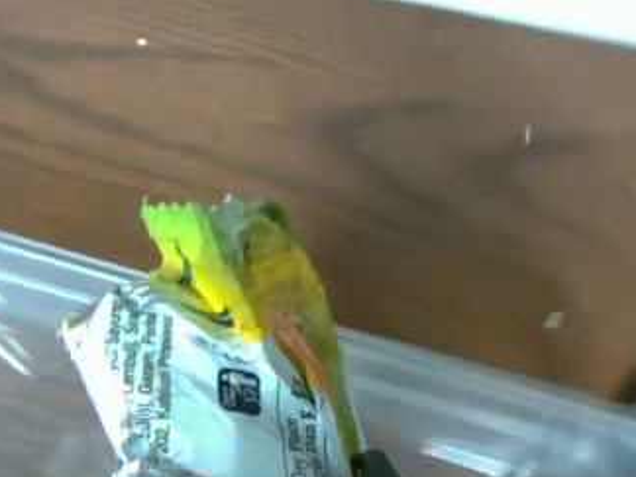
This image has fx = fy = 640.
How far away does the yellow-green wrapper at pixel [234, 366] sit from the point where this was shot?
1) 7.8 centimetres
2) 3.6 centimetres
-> 1)
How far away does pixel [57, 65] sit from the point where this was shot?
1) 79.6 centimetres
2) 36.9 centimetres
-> 2)
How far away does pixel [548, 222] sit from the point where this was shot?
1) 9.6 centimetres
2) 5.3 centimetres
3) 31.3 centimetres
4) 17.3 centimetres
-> 3)
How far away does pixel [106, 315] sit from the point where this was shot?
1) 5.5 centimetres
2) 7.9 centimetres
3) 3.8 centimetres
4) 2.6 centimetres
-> 2)
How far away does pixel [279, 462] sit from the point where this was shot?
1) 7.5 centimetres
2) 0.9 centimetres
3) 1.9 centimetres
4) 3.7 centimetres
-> 1)
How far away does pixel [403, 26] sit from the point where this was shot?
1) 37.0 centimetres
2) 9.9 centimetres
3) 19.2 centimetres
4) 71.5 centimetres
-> 1)
